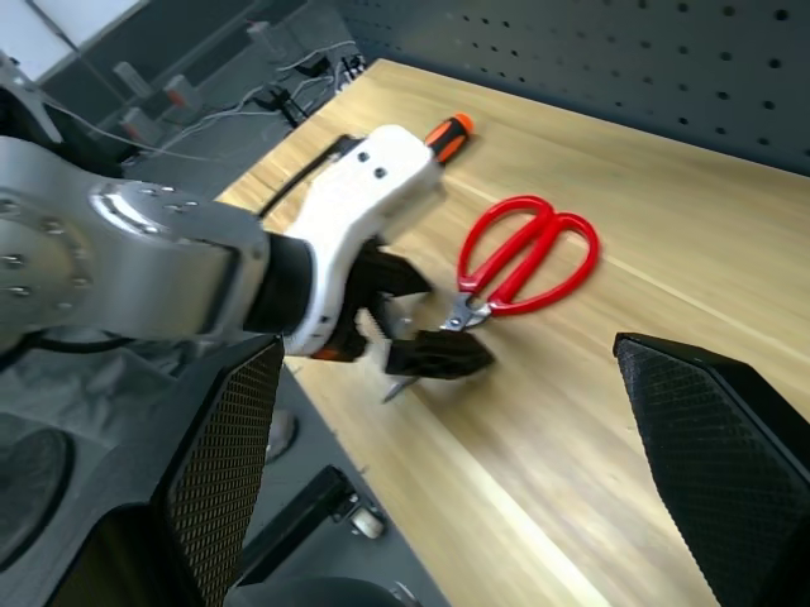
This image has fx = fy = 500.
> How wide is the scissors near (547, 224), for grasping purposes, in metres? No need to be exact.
About 0.09 m across.
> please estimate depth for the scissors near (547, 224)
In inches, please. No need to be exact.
13 in.
